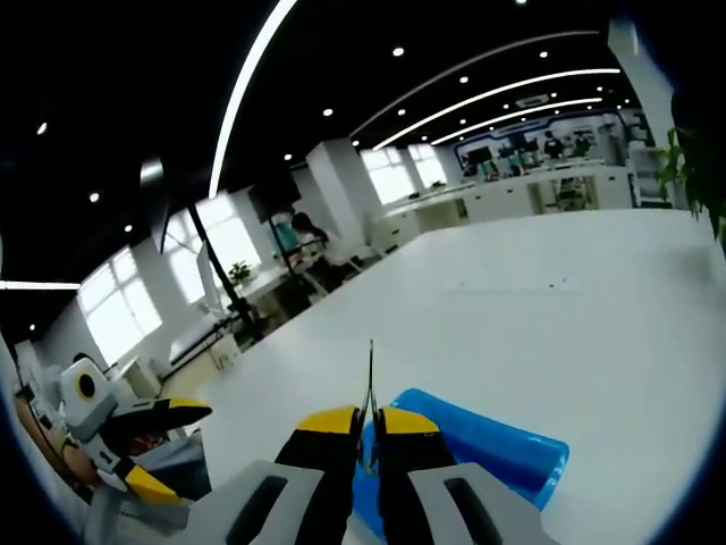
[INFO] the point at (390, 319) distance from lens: 1.6 ft.
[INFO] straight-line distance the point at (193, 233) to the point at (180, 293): 3.5 ft.
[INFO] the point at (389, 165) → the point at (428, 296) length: 18.6 ft.
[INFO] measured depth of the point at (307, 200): 14.7 ft.
